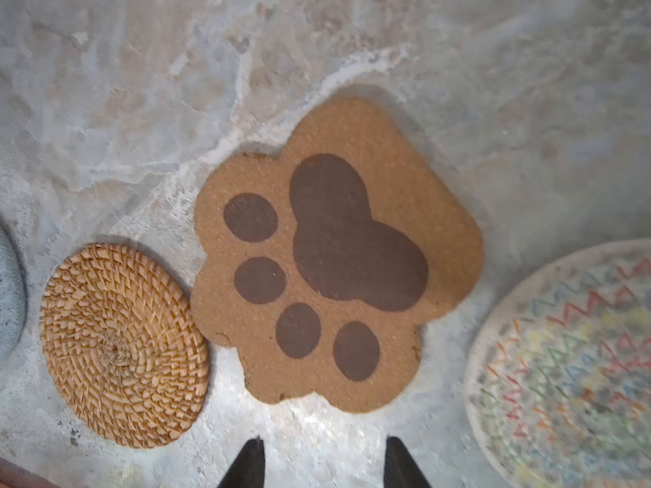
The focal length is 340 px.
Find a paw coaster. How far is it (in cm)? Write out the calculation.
Pixel: (336, 256)
Endpoints: (237, 155), (416, 371)
Apparent size = sqrt((416 - 237)^2 + (371 - 155)^2) = 281 px
Physical size: about 11.6 cm
Distance = focal length * physical size / apparent size = 340 * 11.6 / 281 = 14.0 cm
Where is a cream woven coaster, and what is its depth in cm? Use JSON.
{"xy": [642, 386], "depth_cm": 12.4}
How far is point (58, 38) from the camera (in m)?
0.166
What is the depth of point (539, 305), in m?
0.129
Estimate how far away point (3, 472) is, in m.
0.238
